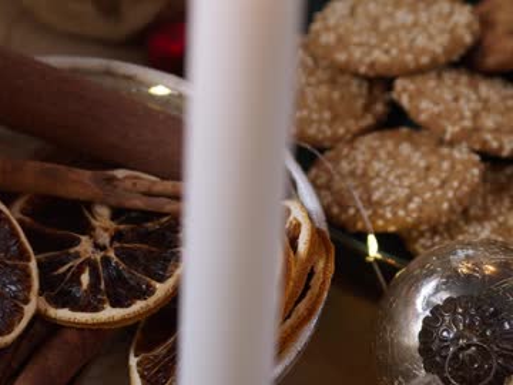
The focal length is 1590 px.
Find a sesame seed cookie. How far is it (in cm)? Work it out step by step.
Location: (395, 180)
Endpoints: (314, 186), (480, 176)
Span in the image = √((480 - 314)² + (186 - 176)²) = 166 px
Real span ≈ 5.9 cm
Depth = focal length × real span / span in the image = 1590 × 5.9 / 166 = 56.5 cm
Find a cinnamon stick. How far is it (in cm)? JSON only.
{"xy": [37, 97], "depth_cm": 52.4}
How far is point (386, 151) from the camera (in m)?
0.572
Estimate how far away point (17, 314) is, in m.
0.458
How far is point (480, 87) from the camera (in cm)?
58.5
